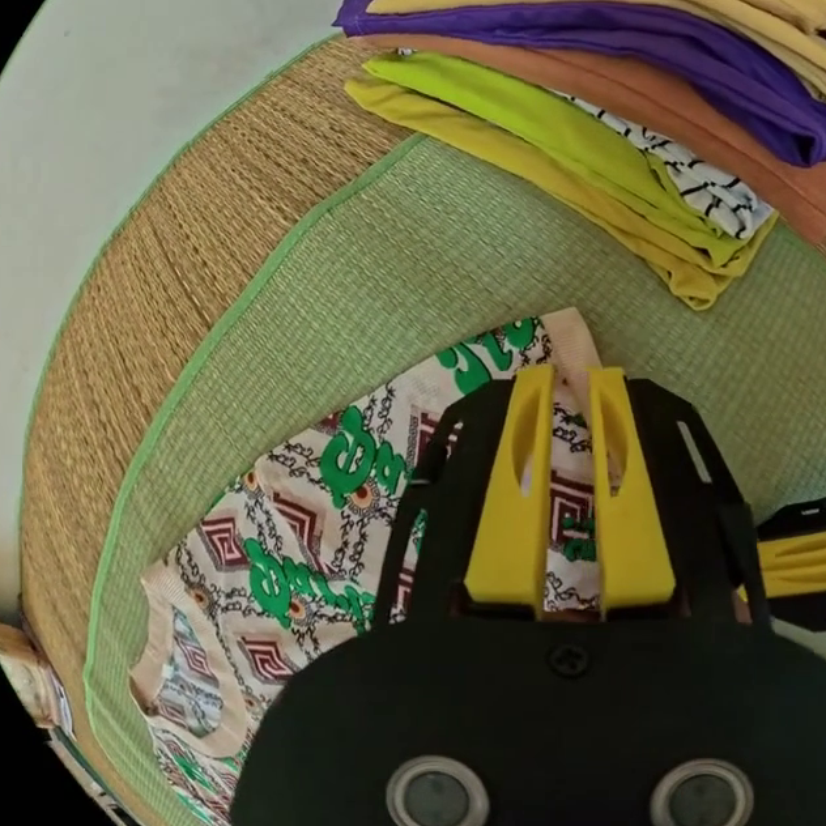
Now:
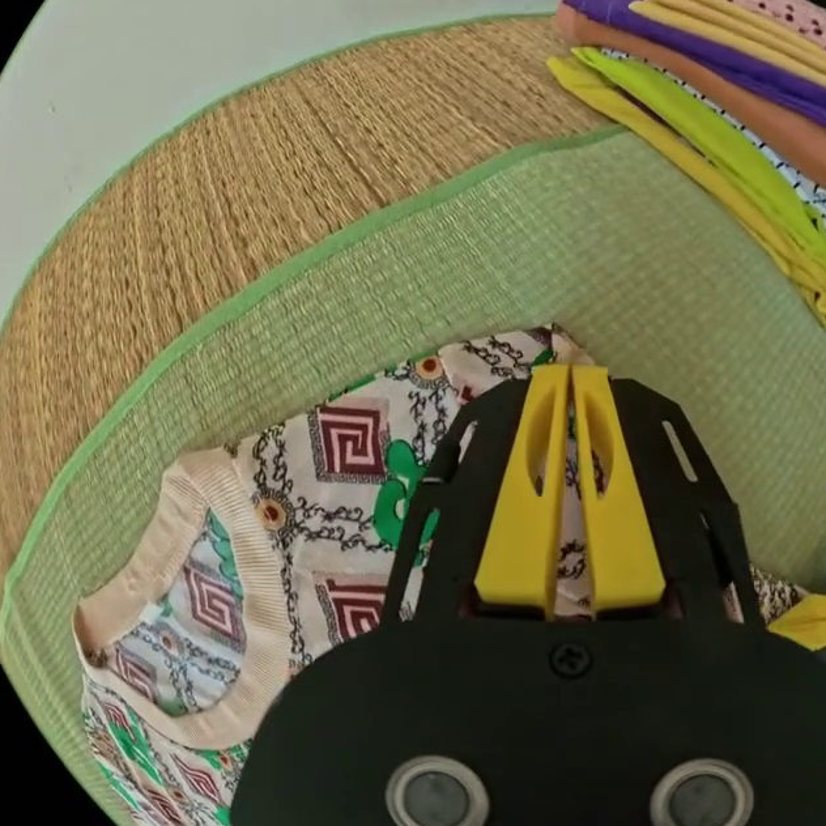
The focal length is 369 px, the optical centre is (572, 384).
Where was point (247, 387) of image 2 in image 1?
[167, 510]
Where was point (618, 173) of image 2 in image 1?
[405, 201]
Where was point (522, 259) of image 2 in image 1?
[307, 350]
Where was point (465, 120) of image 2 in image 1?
[264, 204]
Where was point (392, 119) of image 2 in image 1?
[211, 228]
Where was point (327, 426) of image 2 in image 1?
[211, 533]
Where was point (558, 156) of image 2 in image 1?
[342, 209]
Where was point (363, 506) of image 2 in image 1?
[246, 587]
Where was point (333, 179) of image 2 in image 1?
[177, 313]
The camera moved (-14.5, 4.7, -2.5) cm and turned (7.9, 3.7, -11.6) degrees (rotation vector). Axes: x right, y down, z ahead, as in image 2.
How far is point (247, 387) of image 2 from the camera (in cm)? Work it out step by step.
In image 1: (167, 510)
Lens distortion: too large to triangulate
Depth ≈ 15.0 cm
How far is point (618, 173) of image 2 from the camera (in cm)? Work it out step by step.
In image 1: (405, 201)
Lens distortion: too large to triangulate
Depth ≈ 26.4 cm
